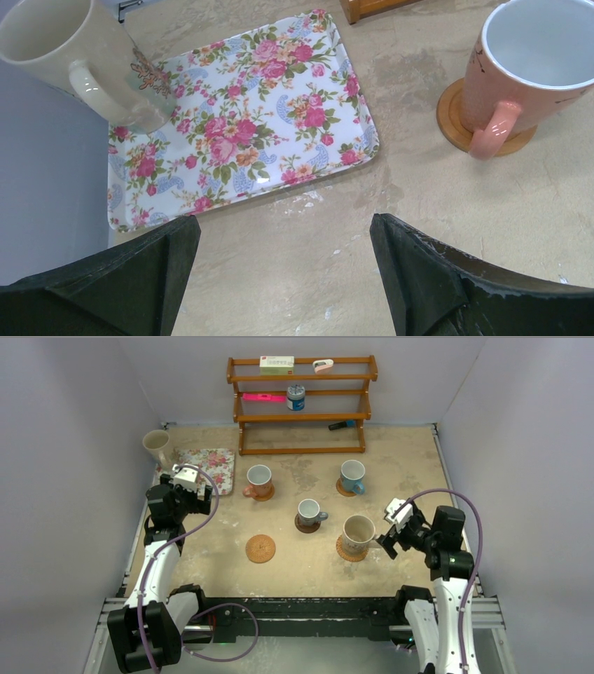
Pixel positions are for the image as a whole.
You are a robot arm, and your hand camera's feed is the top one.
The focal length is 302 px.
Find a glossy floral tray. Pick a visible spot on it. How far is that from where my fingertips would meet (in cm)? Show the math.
Where the fingertips would meet: at (285, 221), depth: about 14.8 cm
Glossy floral tray: at (244, 119), depth: about 34.4 cm
Forward = object depth - fingertip depth = 34.4 - 14.8 = 19.6 cm
Right of the fingertips: about -5.7 cm
Down from the fingertips: about -8.4 cm
Straight-line distance = sqrt(forward^2 + right^2 + down^2) = sqrt(19.6^2 + (-5.7)^2 + (-8.4)^2) = 22.1 cm
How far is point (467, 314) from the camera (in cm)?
6.8
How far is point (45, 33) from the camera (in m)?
0.28
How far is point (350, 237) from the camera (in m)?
0.28
